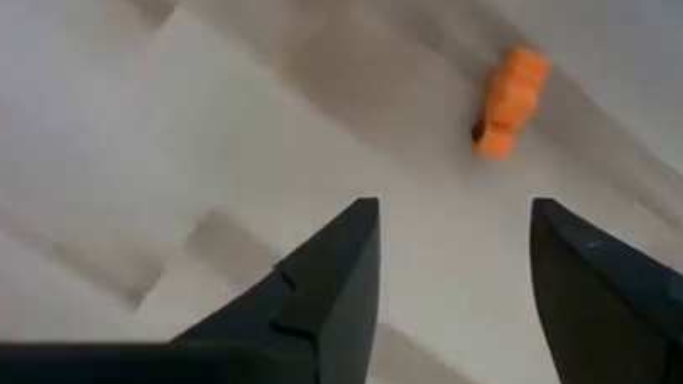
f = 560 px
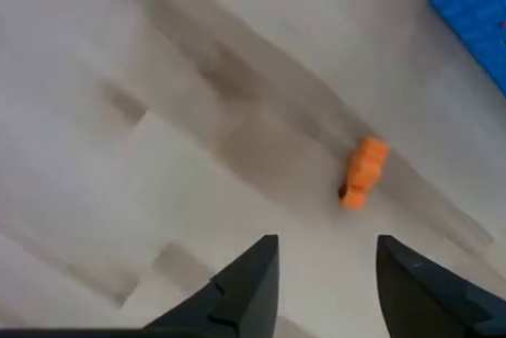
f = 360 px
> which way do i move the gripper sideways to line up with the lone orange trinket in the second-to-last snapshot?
right
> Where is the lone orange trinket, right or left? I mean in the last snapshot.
right
